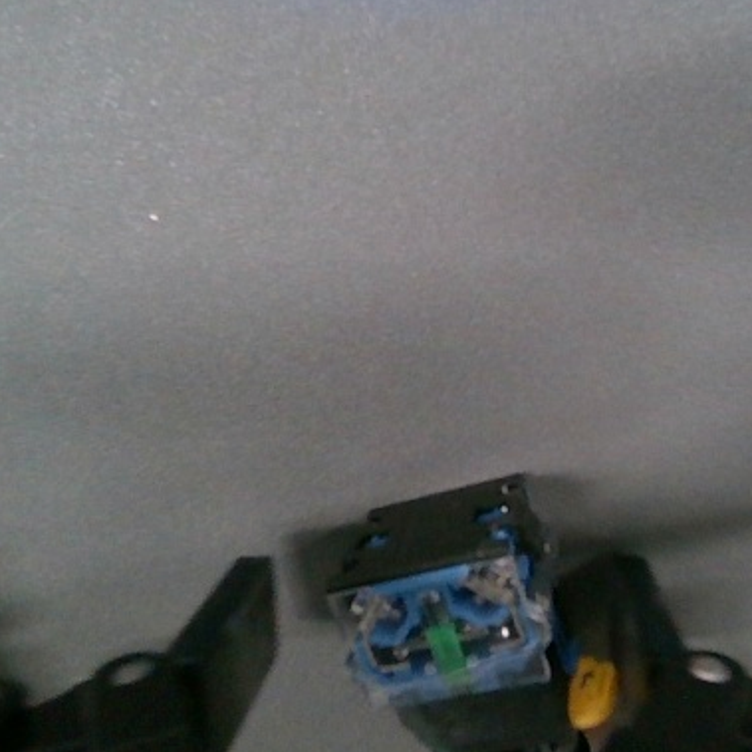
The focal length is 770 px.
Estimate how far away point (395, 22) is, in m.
0.13
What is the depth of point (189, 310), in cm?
14.7
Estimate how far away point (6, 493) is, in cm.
16.3
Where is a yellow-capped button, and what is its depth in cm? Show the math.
Position in the image: (596, 683)
Edges: (589, 728), (597, 659)
Size in the image = sqrt((597 - 589)^2 + (728 - 659)^2) = 69 px
Actual size ≈ 1.2 cm
Distance = focal length * actual size / size in the image = 770 * 1.2 / 69 = 13.4 cm
